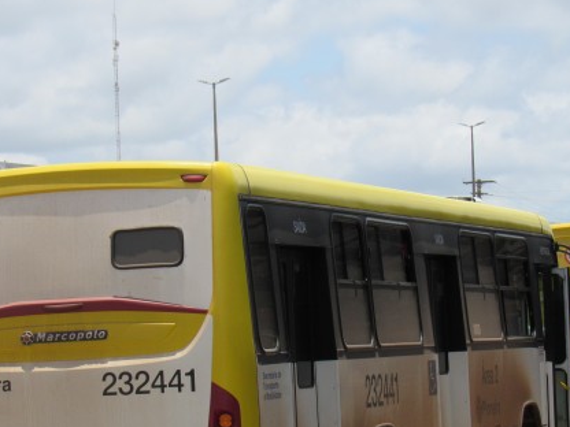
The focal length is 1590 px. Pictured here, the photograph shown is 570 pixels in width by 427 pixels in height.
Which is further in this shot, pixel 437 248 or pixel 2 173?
pixel 437 248

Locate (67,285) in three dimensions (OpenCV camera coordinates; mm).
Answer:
(-1377, 456, 10038)

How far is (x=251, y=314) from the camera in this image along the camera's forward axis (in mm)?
9977

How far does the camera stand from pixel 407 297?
42.6 feet

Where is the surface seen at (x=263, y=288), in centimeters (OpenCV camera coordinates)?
(-14, 49, 1040)

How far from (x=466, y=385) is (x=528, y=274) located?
2.78 m

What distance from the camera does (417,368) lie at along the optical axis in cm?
1301

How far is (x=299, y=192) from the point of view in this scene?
11127 millimetres

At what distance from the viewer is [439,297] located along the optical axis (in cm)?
1388

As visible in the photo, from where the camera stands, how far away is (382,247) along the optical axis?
41.1ft

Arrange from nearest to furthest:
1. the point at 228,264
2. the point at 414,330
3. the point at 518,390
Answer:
the point at 228,264, the point at 414,330, the point at 518,390

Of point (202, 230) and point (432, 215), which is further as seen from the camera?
point (432, 215)

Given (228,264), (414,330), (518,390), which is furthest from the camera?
(518,390)

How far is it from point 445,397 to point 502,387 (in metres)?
1.66

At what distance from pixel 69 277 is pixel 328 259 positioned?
214 centimetres

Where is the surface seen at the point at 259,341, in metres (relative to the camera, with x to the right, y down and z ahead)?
(-0.16, 0.82, 10.17)

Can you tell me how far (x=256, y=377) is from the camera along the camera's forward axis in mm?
9935

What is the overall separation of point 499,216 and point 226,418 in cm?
670

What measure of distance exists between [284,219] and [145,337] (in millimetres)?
1446

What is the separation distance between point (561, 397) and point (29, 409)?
28.0 ft

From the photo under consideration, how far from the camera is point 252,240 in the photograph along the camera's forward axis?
1028 centimetres

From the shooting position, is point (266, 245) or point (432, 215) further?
point (432, 215)

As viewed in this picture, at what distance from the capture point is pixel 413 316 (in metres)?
13.1
